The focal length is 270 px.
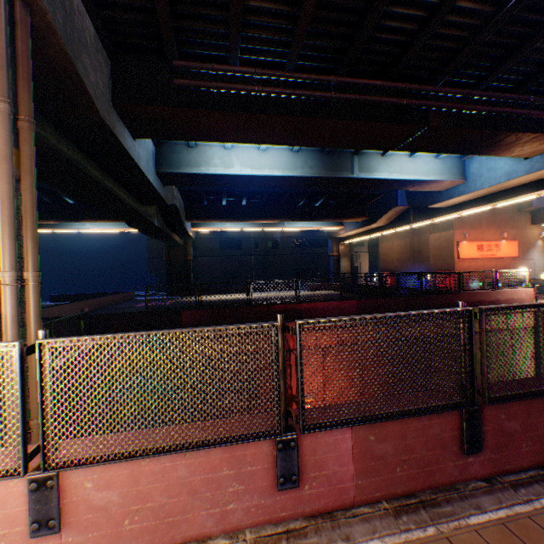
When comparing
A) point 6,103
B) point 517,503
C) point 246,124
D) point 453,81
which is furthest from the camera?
point 453,81

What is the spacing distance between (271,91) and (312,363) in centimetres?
1201

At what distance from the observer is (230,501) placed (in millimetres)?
2896

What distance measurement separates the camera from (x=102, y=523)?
266 cm

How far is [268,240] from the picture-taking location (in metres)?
49.1

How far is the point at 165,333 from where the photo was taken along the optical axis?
2.61m

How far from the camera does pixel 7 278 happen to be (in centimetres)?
418

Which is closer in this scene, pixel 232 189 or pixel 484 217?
pixel 232 189

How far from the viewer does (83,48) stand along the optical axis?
20.4 feet

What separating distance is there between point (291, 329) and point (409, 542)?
8.01 feet

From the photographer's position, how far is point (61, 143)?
7762 mm

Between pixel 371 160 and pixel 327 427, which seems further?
pixel 371 160

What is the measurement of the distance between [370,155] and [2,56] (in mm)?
15141

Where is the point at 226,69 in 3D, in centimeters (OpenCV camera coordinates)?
(-136, -607, 815)

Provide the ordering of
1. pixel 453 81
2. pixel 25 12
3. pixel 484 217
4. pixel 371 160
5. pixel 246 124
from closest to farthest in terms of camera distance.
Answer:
pixel 25 12
pixel 246 124
pixel 453 81
pixel 371 160
pixel 484 217

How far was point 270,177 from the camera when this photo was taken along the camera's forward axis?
1453 cm

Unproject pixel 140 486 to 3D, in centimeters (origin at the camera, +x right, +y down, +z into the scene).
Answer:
(-132, 215, 273)

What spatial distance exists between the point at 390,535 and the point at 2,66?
8.13 metres

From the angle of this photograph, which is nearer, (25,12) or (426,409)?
(426,409)

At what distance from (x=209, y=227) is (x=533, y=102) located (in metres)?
25.8

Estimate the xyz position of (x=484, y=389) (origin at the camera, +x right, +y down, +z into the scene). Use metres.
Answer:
(2.55, 1.42, 3.27)

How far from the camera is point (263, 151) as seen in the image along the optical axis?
14.2m

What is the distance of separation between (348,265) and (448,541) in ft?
119
